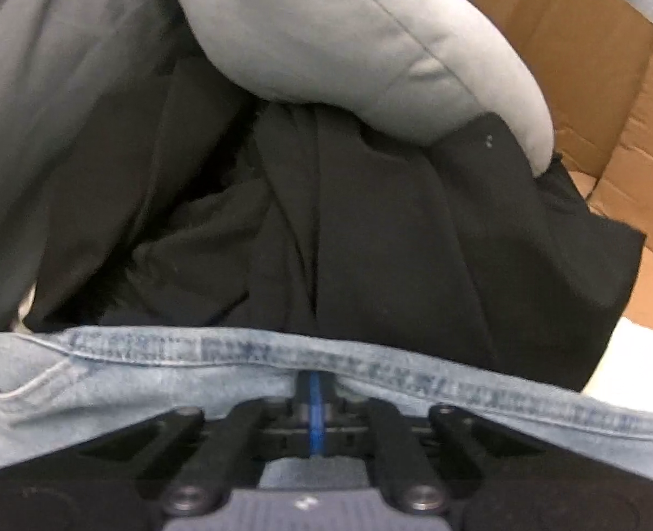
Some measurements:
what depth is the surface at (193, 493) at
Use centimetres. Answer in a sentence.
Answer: The surface at (193, 493) sits about 5.9 cm away.
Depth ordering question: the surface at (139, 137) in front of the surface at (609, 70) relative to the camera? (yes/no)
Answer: Yes.
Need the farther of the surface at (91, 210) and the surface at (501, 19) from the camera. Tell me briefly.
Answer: The surface at (501, 19), I'd say.
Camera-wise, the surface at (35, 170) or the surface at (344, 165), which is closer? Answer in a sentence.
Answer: The surface at (344, 165) is closer to the camera.
